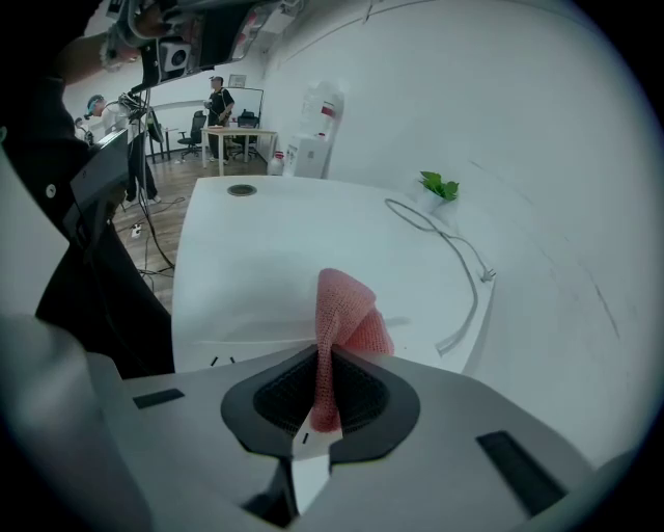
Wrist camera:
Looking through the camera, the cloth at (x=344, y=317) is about 12 cm away.
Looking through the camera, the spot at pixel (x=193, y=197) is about 24 cm away.
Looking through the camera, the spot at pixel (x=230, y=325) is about 13 cm away.
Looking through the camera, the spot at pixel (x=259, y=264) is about 19 cm away.
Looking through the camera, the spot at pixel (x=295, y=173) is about 124 cm away.
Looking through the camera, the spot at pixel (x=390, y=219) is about 43 cm away.
